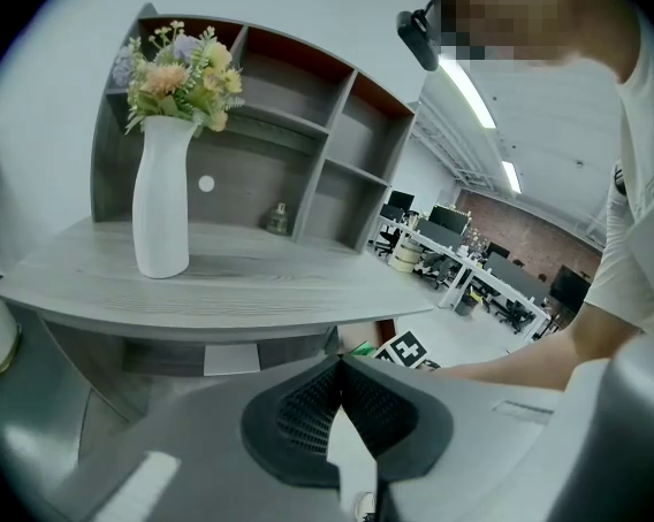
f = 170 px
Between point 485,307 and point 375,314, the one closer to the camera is point 375,314.
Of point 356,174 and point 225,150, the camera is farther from point 356,174.
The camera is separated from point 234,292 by 25.4 cm.
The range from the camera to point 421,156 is 333.0 cm.
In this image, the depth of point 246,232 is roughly 50.0 cm.
